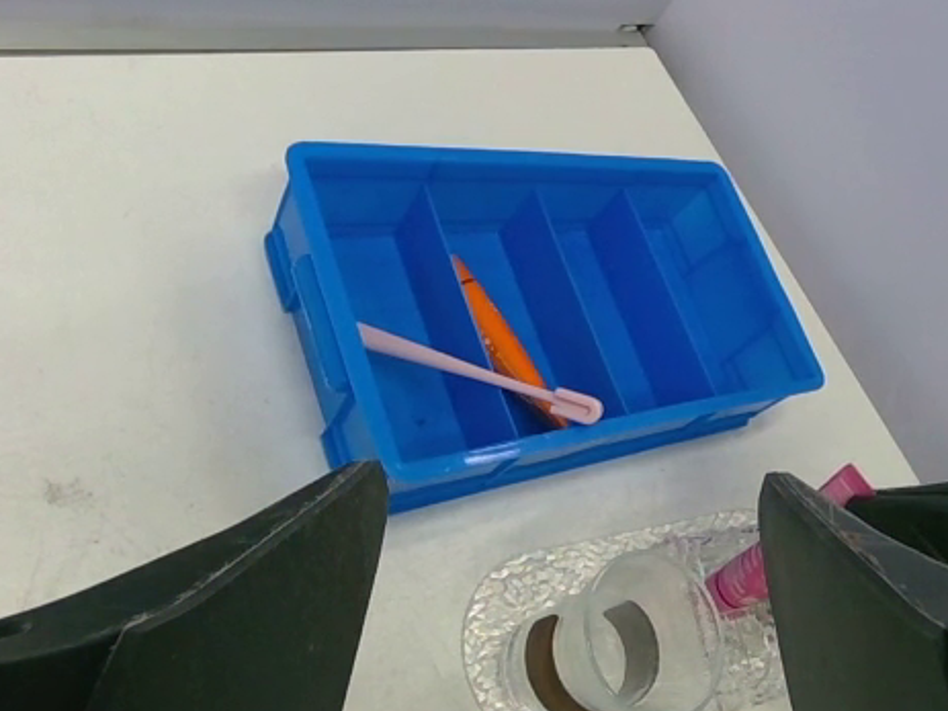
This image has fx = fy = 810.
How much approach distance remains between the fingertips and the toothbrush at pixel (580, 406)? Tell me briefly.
About 198 mm, forward only.
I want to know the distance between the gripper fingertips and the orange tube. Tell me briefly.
367 mm in a straight line.
